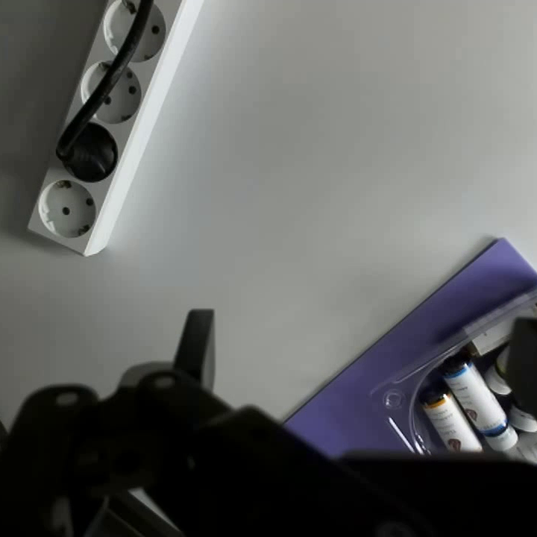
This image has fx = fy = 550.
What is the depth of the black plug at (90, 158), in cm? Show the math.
Actual size ~ 3.8 cm
Opposite edges: (75, 177), (111, 134)
Size in pixels = sqrt((111 - 75)**2 + (177 - 134)**2) = 56 px
Depth = focal length * actual size / size in pixels = 550 * 3.8 / 56 = 37.3 cm
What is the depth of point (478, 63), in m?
0.375
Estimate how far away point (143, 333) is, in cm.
43.3
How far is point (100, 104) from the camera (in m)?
0.340
